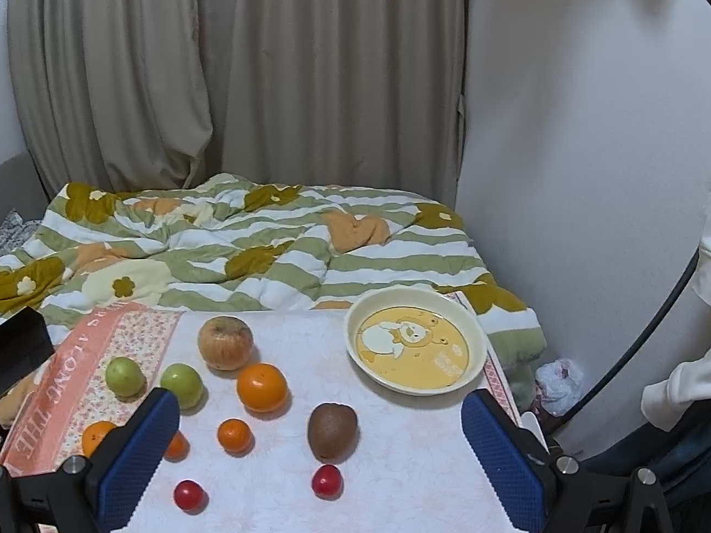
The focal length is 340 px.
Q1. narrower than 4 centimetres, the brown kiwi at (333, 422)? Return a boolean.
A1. False

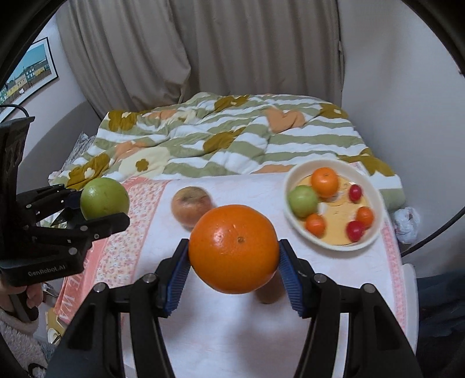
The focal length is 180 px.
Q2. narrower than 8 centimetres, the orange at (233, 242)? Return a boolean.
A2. True

